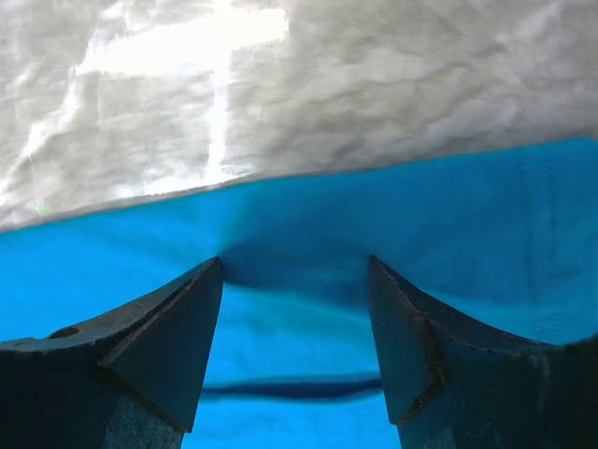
Query: farther from camera: the surface at (539,171) than the surface at (96,224)?
Result: no
Query: farther from camera: the surface at (325,218) than the surface at (332,54)?
Result: yes
Query: farther from camera: the surface at (302,28) than the surface at (139,285)?
Result: no
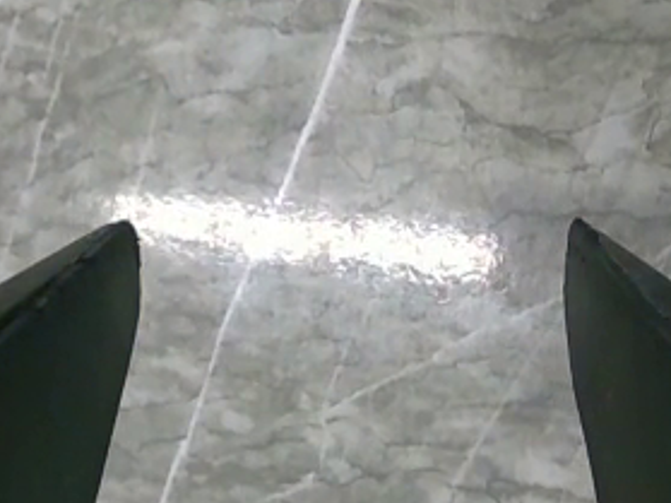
Query: farther from camera: the surface at (388,49) than the surface at (196,359)?
Result: no
